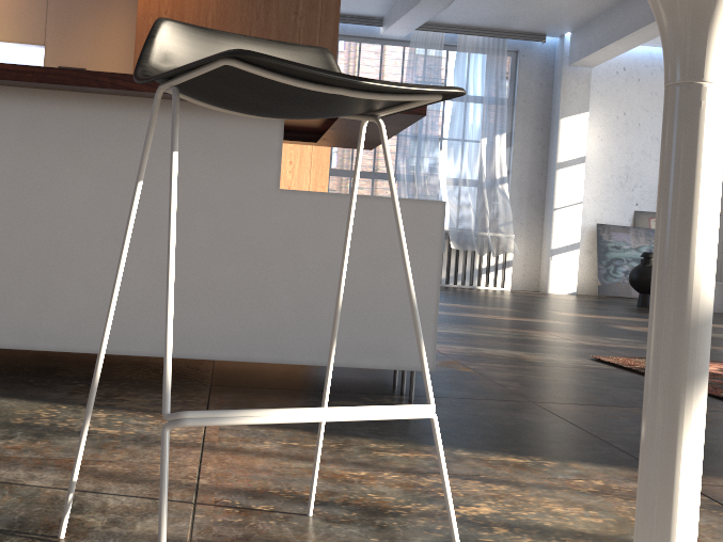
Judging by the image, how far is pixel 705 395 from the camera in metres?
0.81

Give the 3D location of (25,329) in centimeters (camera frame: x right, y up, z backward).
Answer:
(-103, -18, -288)

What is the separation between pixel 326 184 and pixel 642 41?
8.73 m

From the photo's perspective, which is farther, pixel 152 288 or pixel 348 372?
pixel 348 372

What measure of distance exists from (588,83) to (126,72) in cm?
1045

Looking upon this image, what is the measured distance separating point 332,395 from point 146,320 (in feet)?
2.15

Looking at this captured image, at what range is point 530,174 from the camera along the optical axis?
48.8ft

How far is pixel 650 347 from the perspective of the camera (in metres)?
0.82

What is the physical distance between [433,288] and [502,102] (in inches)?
469

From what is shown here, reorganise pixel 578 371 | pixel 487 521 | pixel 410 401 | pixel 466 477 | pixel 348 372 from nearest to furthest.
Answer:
pixel 487 521 < pixel 466 477 < pixel 410 401 < pixel 348 372 < pixel 578 371

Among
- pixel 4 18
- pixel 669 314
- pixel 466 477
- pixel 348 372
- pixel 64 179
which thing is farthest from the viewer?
pixel 4 18

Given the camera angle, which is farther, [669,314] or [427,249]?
[427,249]

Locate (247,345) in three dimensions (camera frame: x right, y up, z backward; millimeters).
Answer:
(-360, -233, -2975)

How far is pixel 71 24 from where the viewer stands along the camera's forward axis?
5.42m

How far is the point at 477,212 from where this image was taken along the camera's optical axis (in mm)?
14149

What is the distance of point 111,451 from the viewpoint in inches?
82.5

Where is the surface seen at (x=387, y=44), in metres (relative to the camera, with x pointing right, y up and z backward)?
(0.39, 3.49, -14.46)

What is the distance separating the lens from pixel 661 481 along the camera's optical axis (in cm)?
80

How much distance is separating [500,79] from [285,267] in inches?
476

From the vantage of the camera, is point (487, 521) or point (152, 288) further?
point (152, 288)

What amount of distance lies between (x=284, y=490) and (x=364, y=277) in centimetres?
122

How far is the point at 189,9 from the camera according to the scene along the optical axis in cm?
497

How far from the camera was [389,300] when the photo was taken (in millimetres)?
3032
